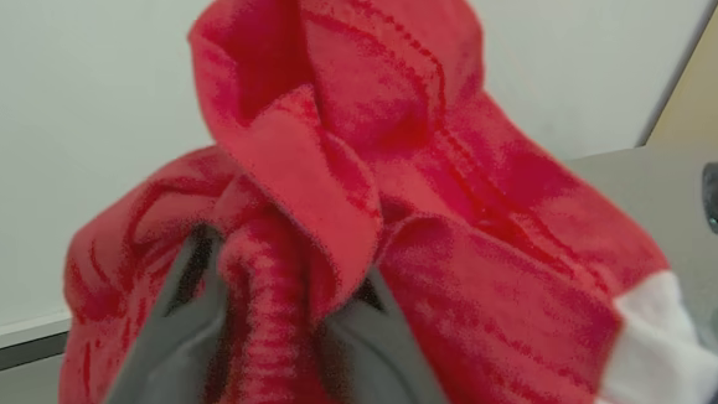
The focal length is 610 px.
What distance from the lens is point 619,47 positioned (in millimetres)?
1400

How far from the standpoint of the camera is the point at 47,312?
2.384 feet

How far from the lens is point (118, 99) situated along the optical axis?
64.9cm

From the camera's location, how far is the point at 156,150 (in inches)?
28.18

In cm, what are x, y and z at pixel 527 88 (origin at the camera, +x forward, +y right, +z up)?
(122.8, 32.2, 22.2)

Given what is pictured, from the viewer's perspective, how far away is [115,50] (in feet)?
2.026

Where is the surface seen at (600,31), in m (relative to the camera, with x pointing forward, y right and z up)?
(1.304, 0.487, 0.350)

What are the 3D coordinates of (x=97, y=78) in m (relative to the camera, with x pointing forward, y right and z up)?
(0.619, -0.284, 0.135)

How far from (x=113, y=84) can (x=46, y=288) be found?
0.278 meters

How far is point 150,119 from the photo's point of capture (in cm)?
69.3

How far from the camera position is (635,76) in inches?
60.16

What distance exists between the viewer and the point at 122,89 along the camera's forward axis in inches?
25.45

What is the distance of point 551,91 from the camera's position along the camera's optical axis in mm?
1286
